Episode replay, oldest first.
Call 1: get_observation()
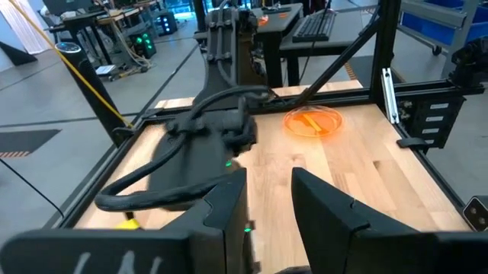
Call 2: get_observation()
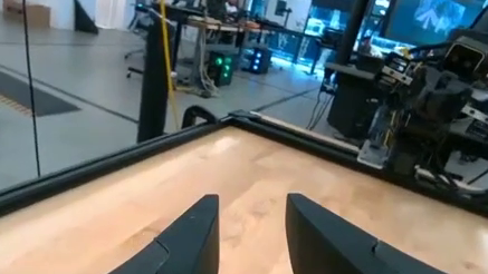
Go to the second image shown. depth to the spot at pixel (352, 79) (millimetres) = 1284
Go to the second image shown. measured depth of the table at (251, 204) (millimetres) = 512
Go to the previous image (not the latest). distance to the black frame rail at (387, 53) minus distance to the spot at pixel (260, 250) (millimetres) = 236
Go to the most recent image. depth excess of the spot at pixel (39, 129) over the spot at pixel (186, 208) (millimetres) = 2151
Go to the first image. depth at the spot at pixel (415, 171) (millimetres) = 504
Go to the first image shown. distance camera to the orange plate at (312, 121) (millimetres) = 701
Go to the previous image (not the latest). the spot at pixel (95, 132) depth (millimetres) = 2729
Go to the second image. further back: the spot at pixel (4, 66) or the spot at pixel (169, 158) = spot at pixel (4, 66)
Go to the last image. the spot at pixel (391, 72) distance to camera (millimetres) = 580
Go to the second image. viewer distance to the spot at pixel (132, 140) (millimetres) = 2822
